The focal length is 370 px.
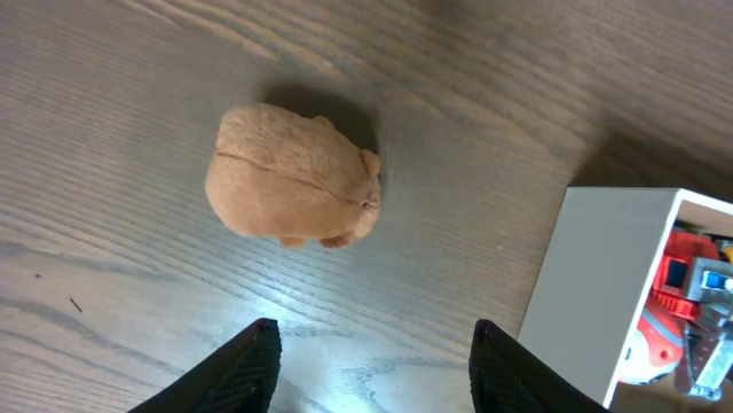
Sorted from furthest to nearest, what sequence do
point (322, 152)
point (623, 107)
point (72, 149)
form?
point (623, 107)
point (72, 149)
point (322, 152)

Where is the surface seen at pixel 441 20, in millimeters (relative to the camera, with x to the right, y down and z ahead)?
(55, -142, 280)

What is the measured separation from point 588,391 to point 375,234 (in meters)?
0.169

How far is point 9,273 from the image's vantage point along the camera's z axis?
10.81 inches

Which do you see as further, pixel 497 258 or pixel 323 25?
pixel 497 258

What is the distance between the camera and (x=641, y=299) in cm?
20.5

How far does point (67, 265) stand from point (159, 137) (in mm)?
120

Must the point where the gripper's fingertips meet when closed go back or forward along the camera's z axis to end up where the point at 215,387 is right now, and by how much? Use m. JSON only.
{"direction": "back", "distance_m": 0.032}

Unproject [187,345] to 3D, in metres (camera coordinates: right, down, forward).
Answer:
(-0.141, 0.107, 0.286)

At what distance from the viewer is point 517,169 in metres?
0.292

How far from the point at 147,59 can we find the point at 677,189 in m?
0.353

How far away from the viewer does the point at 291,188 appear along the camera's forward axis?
0.195 metres

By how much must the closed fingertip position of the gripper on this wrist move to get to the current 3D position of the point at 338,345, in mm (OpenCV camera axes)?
(-23, 76, 198)

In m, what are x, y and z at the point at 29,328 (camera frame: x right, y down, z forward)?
(-0.257, 0.092, 0.278)

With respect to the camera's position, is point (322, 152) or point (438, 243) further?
point (438, 243)

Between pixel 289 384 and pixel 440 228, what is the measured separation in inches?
6.76

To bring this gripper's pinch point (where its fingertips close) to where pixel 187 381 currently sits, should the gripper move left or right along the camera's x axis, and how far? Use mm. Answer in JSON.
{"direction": "left", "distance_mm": 30}

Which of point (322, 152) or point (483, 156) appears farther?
point (483, 156)

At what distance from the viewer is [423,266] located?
29.3 centimetres

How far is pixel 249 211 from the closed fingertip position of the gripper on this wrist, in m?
0.132

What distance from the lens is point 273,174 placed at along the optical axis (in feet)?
0.633

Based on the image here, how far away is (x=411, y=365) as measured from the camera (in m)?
0.298

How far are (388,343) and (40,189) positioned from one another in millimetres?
286

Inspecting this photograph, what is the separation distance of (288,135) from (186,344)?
0.641 ft

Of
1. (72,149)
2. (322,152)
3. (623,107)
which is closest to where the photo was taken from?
(322,152)

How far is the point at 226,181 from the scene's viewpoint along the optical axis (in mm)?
203

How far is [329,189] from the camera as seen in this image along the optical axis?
20.0cm
